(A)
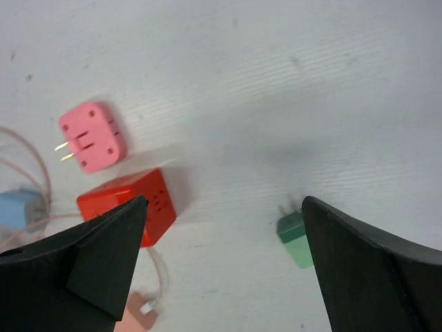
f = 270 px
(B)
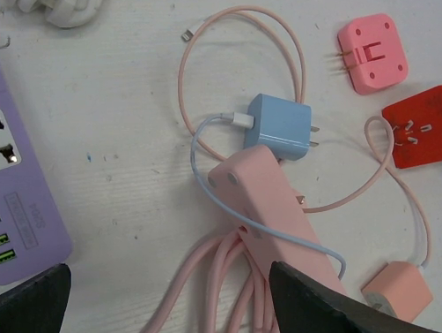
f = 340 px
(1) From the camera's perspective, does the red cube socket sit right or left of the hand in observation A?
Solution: left
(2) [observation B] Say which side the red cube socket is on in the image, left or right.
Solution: right
